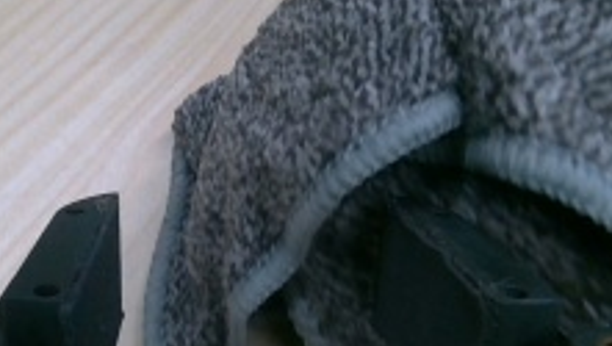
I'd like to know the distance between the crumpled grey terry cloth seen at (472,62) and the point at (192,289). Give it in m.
0.072 metres
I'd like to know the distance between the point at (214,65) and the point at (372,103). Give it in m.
0.099 metres
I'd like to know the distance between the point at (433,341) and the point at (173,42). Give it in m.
0.141 metres
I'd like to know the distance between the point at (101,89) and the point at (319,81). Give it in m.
0.094 metres
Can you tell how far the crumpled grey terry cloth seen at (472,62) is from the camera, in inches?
4.0 inches
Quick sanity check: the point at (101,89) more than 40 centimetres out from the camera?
no
